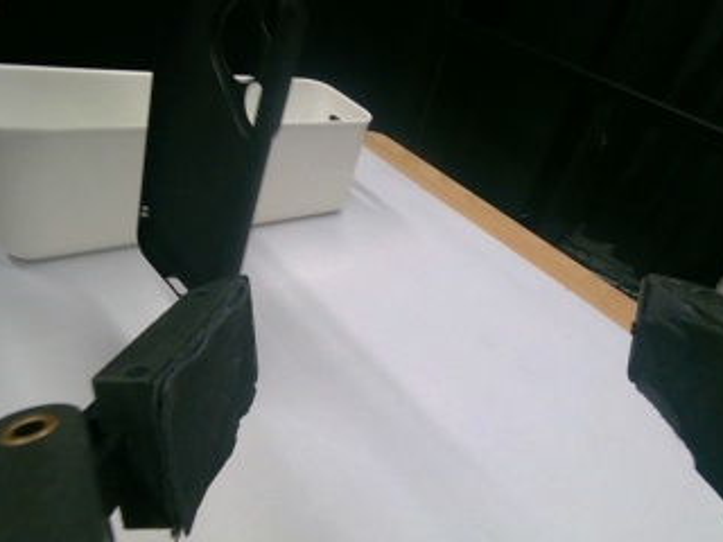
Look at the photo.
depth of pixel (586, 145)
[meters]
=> approximately 1.433 meters
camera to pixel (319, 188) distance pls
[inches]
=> approximately 17.1 inches
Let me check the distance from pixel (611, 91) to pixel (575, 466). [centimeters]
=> approximately 100.8 centimeters
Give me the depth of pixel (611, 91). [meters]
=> approximately 1.041 meters
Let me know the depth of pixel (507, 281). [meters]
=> approximately 0.437 meters
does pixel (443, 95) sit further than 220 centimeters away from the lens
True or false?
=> false
